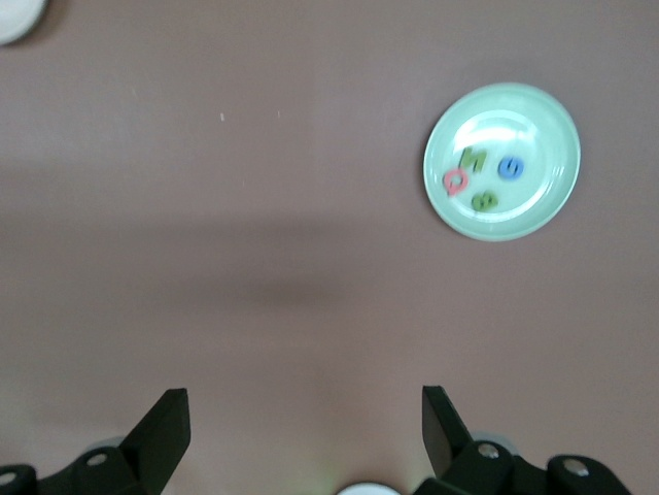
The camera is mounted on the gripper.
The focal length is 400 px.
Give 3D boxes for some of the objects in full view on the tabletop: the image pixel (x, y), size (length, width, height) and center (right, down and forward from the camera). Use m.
1. light green plate: [503, 160]; [0.198, 0.193, 0.020]; [0.227, -0.111, 0.531] m

